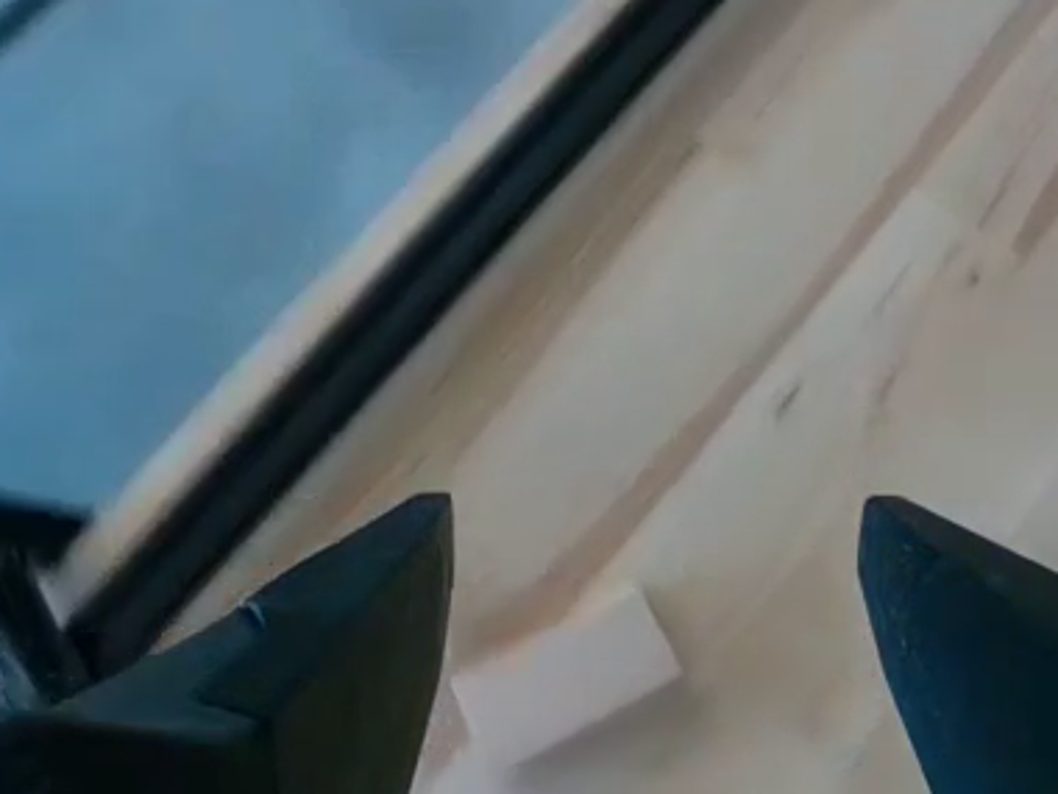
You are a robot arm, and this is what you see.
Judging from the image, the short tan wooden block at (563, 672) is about 0.060m long.
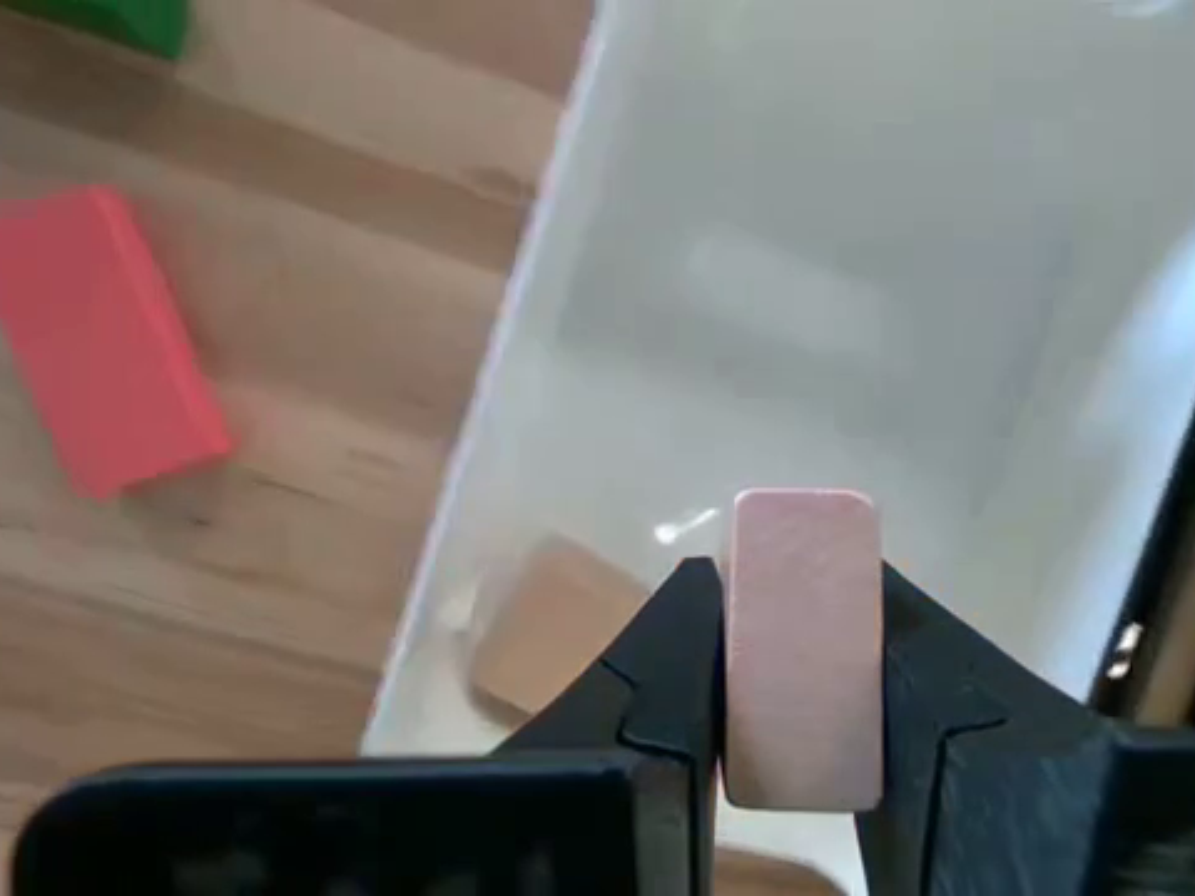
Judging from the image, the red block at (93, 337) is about 0.061m long.
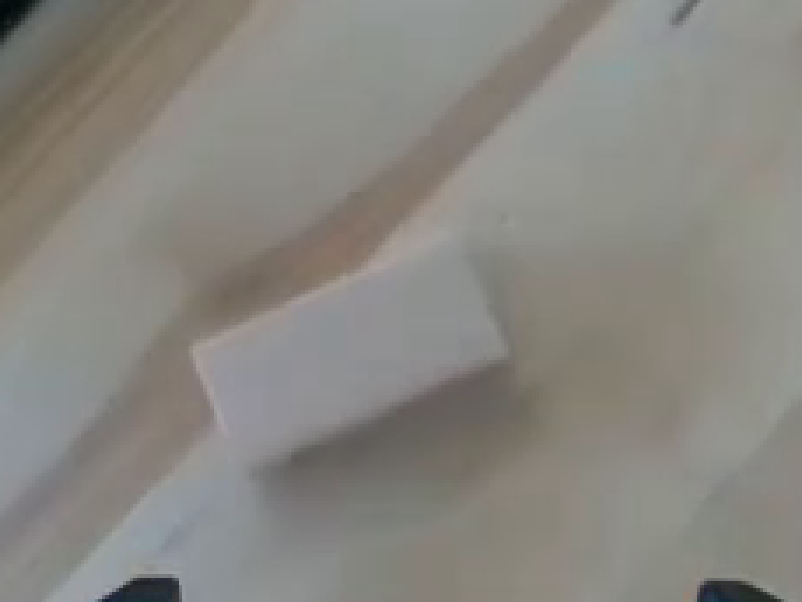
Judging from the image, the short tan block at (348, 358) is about 0.062m long.
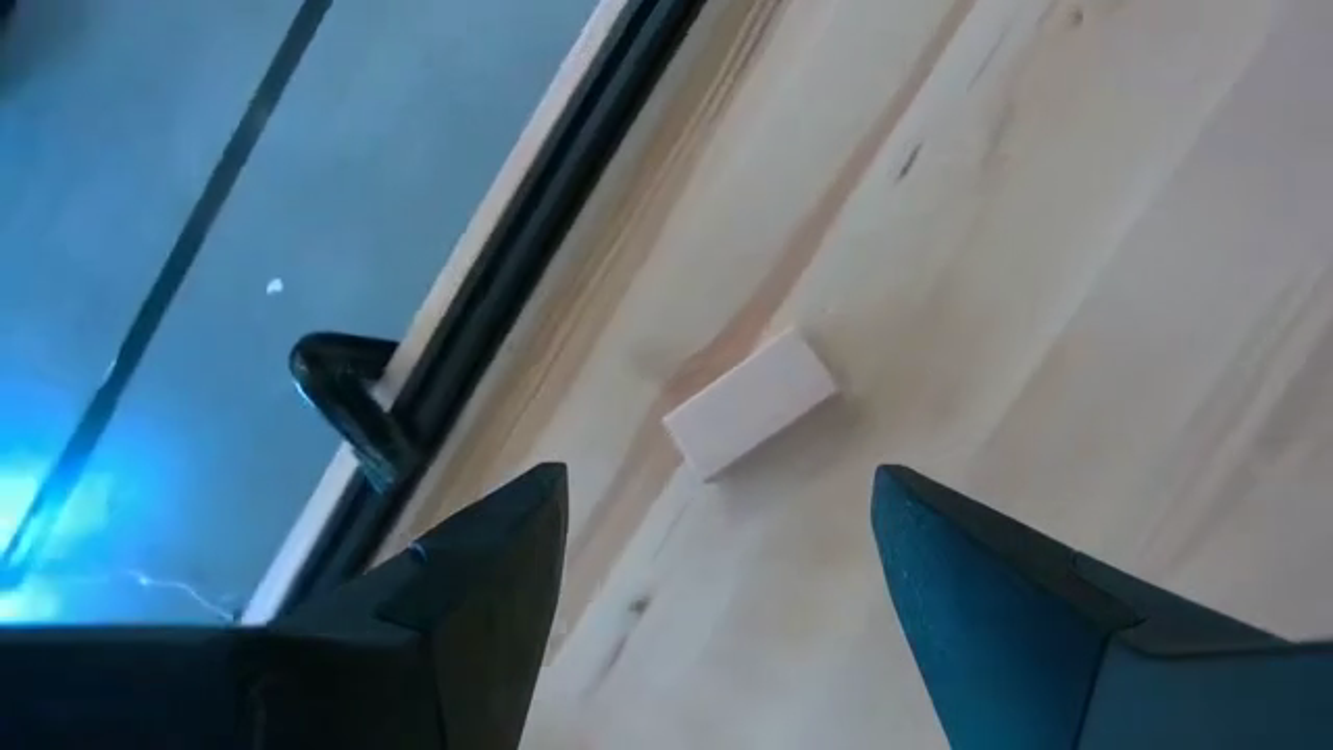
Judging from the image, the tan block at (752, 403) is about 0.062m long.
